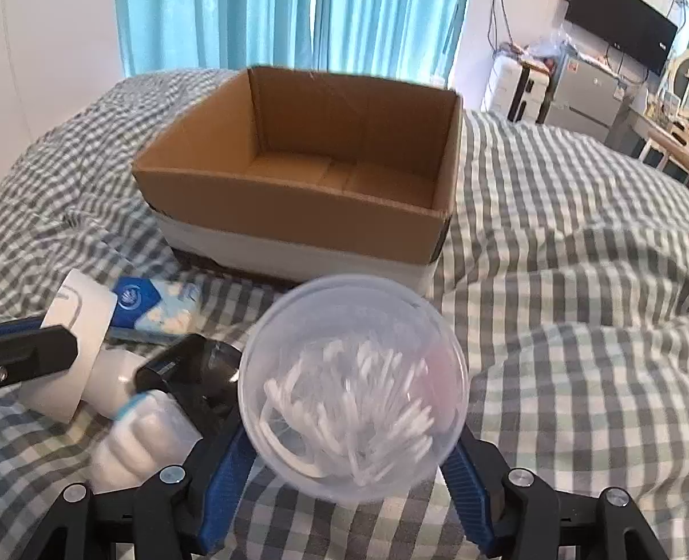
In this picture, how far from the camera is the white plush toy at (142, 441)? 11.6cm
Is it the blue tissue pack at (159, 303) or the surface at (288, 54) that's closer to the camera? the blue tissue pack at (159, 303)
Check which of the surface at (76, 418) and the surface at (475, 244) is farther from the camera. the surface at (475, 244)
Can you measure the white plush toy at (142, 441) to the blue tissue pack at (159, 303)? 14.1cm
Does the surface at (380, 223) lie farther from the camera than the surface at (393, 119)? no
How much extra depth does the surface at (350, 58) have over the surface at (503, 125)? 158.1cm
Using depth, how far is the surface at (503, 125) from the surface at (475, 244)? 29.9cm
